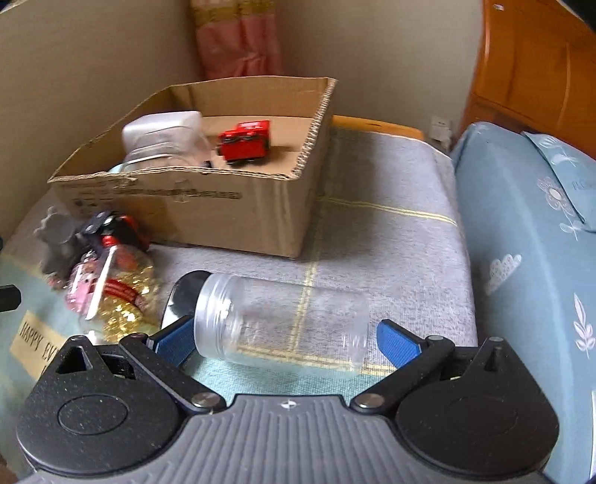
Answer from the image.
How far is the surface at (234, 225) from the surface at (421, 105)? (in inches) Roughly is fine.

42

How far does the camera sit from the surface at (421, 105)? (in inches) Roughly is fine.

35

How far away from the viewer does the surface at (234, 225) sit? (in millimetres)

192

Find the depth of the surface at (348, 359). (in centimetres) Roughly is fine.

13

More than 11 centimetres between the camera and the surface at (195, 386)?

no

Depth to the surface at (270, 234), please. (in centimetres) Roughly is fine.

19

